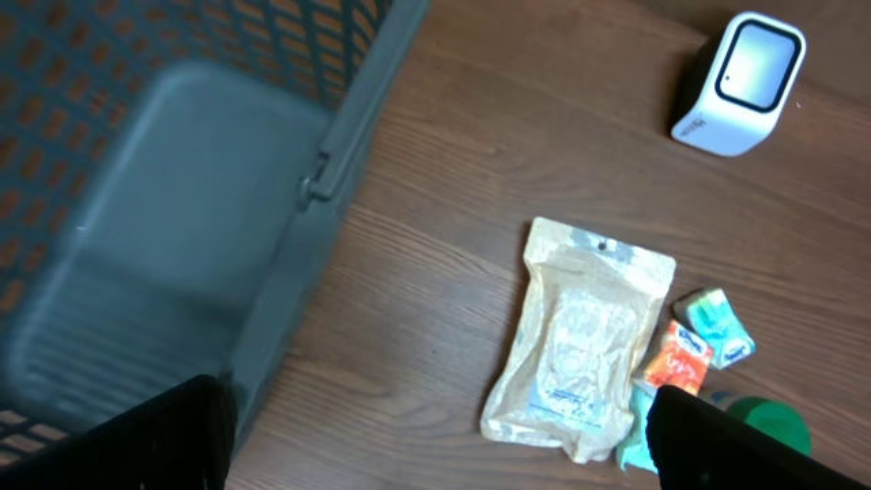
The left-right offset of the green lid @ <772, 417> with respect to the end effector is 30.2 centimetres to the right.
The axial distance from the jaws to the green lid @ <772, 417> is 21.6 centimetres.
